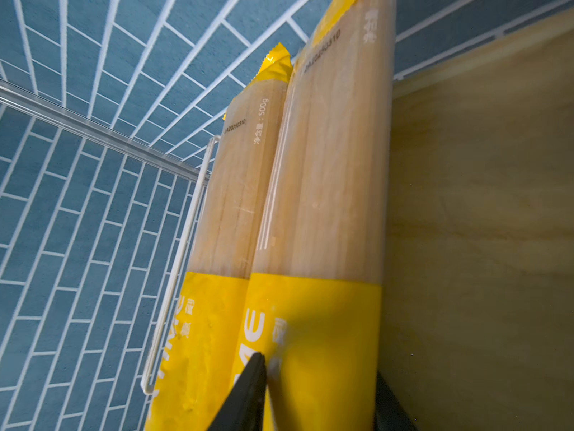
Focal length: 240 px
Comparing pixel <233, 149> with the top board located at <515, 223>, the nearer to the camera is the top board located at <515, 223>.
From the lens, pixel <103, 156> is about 63.2 cm away.
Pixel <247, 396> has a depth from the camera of 7.1 cm.
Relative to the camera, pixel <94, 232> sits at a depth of 61.0 cm.
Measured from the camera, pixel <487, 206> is 8.4 cm away.
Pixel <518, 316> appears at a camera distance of 6.9 cm.
